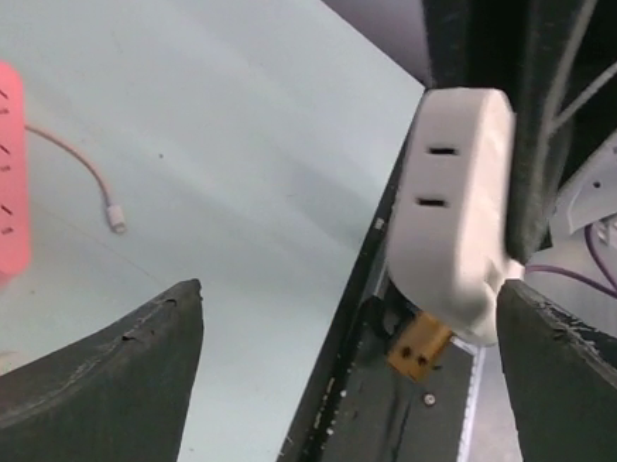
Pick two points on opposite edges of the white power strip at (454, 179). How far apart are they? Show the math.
Physical size ~ 5.8 cm
Endpoints: (454, 89), (454, 334)
Apparent size = 334 - 89 = 245 px
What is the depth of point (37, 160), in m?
0.419
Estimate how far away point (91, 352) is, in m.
0.096
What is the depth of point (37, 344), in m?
0.363
